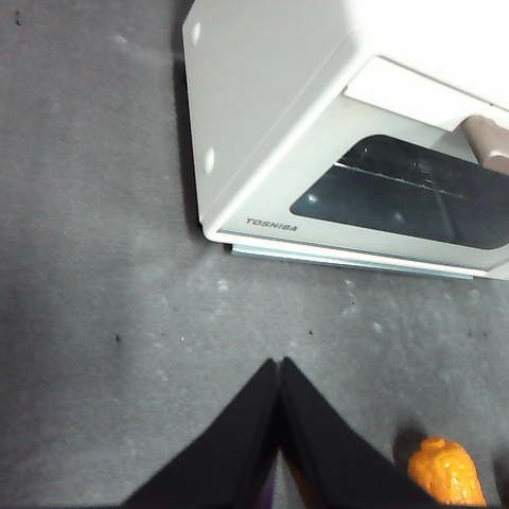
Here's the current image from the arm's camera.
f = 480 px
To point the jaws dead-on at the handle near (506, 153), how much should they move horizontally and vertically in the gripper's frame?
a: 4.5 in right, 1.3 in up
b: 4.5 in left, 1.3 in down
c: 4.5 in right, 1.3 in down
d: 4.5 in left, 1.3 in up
a
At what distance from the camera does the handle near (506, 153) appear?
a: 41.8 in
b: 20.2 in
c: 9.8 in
c
